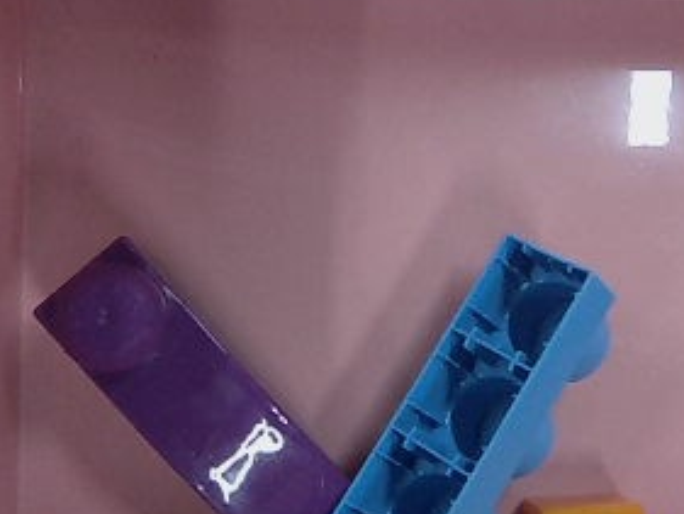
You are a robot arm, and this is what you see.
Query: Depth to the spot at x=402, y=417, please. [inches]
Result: About 12.4 inches from the camera.
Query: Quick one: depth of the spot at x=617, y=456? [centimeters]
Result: That's 35.1 centimeters.
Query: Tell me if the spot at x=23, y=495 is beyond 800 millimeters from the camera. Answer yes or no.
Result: no
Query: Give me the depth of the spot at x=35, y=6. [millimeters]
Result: Looks like 343 millimeters.
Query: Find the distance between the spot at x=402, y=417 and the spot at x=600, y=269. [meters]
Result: Estimated: 0.086 meters.
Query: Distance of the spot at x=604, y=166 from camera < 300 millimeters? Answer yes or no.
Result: no
